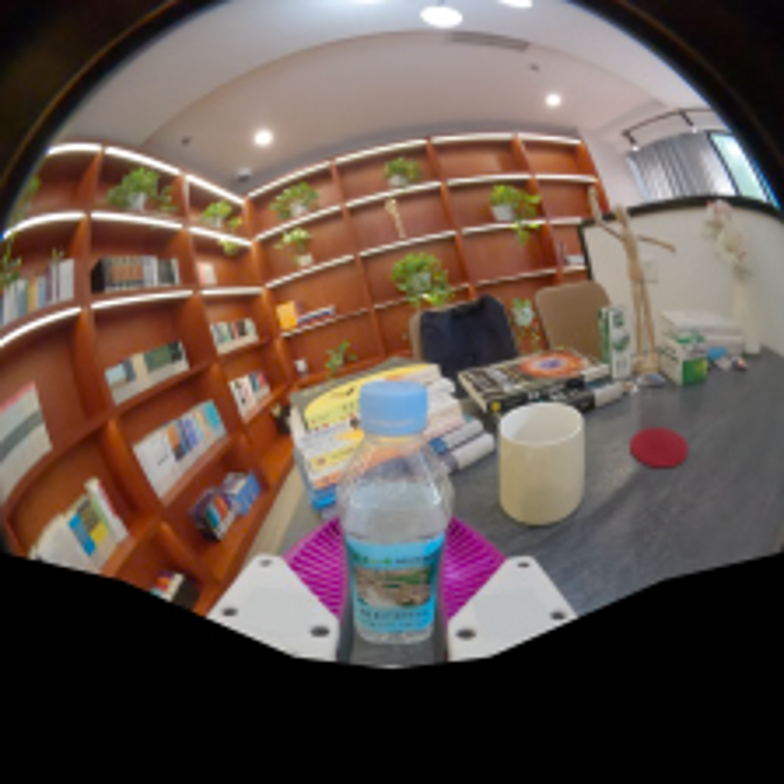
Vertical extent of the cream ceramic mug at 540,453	86 mm
